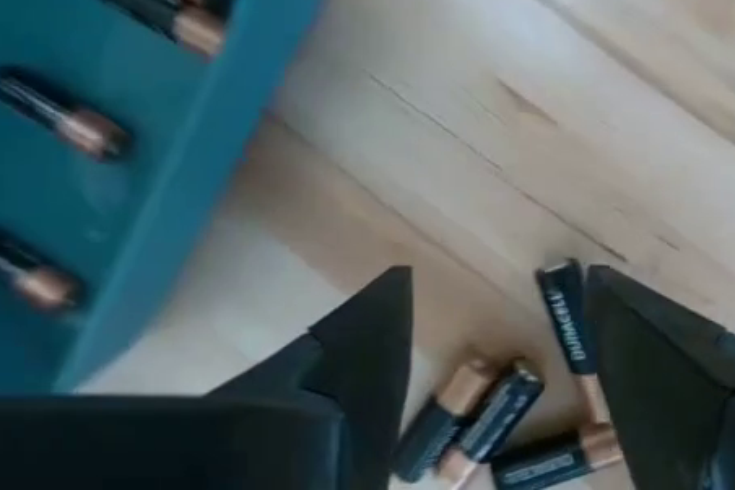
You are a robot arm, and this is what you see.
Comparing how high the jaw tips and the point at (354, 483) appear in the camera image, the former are higher.
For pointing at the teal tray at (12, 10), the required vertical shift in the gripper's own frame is up.
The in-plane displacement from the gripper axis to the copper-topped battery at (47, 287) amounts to 15.4 centimetres left and 3.8 centimetres down.
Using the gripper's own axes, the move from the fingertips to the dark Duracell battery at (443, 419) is 1.2 centimetres left, 6.5 centimetres down and 3.4 centimetres forward.
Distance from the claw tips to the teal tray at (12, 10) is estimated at 19.7 centimetres.
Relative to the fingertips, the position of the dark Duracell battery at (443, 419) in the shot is lower.
